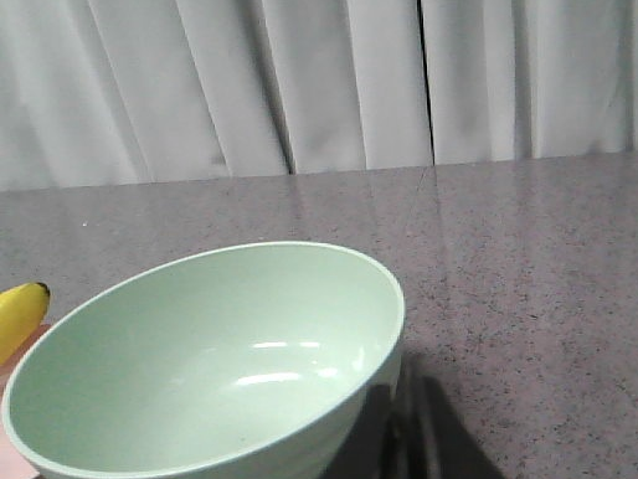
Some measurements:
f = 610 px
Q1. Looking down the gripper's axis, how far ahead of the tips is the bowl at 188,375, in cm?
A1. Approx. 24.3 cm.

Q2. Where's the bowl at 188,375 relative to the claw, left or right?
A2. Left.

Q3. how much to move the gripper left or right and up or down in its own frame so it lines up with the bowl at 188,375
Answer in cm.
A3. Left by 13.6 cm; down by 13.5 cm.

